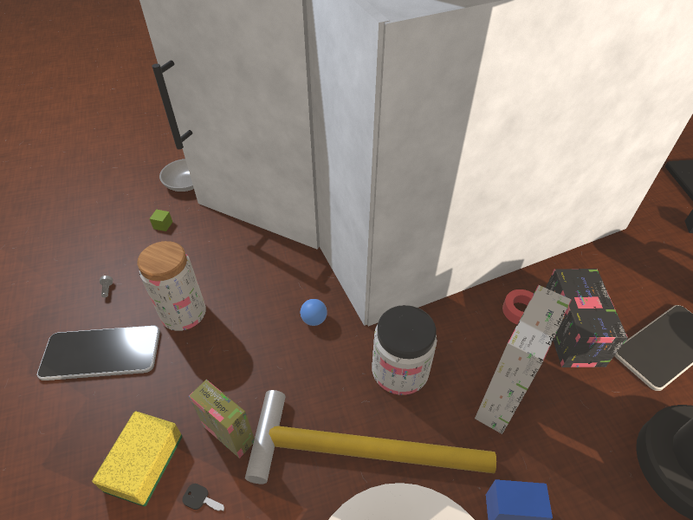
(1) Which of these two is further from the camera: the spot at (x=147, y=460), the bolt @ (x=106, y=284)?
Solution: Depth comparison of the spot at (x=147, y=460) and the bolt @ (x=106, y=284): the farther is the bolt @ (x=106, y=284).
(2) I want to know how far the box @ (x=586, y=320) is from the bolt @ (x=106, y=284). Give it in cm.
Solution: In the real scene, the box @ (x=586, y=320) and the bolt @ (x=106, y=284) are separated by 71.0 centimetres, point to point.
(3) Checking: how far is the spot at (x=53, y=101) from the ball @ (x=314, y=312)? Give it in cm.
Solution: A straight line from the spot at (x=53, y=101) to the ball @ (x=314, y=312) would be 88.6 centimetres long.
